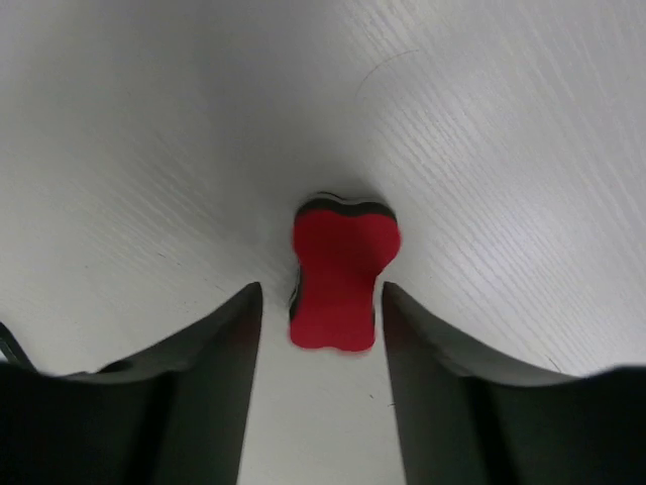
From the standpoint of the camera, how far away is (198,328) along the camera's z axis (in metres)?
0.099

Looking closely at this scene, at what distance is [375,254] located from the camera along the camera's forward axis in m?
0.128

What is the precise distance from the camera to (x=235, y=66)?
12.8 cm

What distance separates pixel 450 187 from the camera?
0.153 meters

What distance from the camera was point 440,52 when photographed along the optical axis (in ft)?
0.417

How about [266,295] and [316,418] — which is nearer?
[266,295]

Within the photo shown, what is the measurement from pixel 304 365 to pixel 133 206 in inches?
4.47

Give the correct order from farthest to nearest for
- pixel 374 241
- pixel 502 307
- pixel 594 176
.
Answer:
pixel 502 307
pixel 594 176
pixel 374 241

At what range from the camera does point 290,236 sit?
0.527 ft

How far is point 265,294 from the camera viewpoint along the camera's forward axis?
0.587ft

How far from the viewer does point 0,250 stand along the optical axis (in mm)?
163

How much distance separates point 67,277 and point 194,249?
60 millimetres

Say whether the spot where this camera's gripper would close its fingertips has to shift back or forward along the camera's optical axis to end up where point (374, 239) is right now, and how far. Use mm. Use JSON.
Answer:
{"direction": "back", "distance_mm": 22}

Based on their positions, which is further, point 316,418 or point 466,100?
point 316,418

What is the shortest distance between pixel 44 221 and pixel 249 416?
0.148 meters

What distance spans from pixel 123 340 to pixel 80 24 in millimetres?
137

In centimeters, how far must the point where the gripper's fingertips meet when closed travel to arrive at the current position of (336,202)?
3.5

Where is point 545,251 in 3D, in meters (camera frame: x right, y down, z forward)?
(0.096, 0.001, 0.170)

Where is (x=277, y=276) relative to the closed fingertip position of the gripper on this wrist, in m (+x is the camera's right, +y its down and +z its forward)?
(-0.019, -0.005, 0.024)

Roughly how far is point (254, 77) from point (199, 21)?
0.074ft

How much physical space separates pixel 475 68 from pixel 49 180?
0.159 metres

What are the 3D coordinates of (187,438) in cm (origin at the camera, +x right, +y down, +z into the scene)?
(-2.4, 3.3, 6.8)

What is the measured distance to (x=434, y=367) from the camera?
3.05 inches

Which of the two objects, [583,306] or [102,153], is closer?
[102,153]

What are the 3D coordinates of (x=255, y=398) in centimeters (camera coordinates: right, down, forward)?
(-3.8, 8.4, 22.0)

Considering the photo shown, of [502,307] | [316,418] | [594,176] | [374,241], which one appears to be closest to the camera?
[374,241]

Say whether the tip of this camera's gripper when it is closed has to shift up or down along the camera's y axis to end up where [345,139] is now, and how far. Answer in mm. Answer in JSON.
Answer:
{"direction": "up", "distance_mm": 56}
